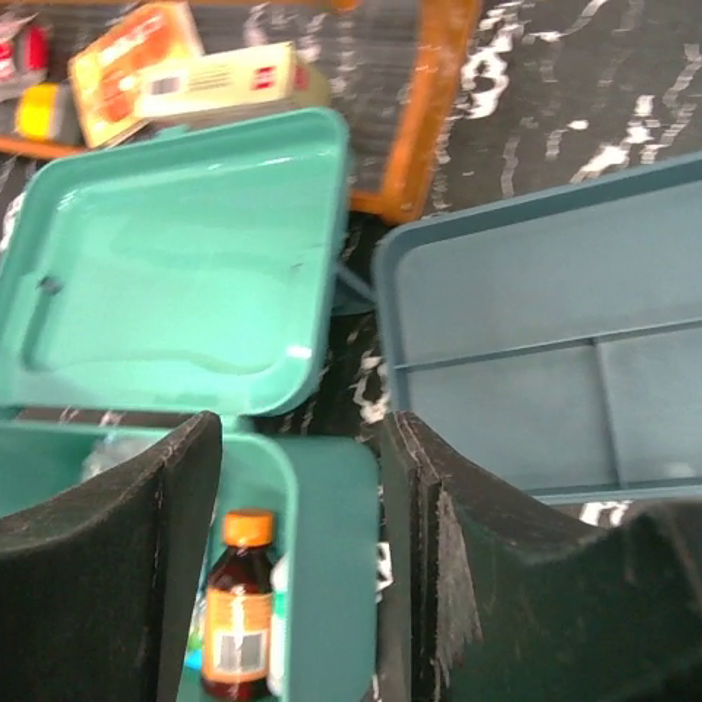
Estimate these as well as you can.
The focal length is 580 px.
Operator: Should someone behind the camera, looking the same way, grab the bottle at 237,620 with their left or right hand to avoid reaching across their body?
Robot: Left
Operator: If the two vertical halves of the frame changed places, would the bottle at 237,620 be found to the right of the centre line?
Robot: Yes
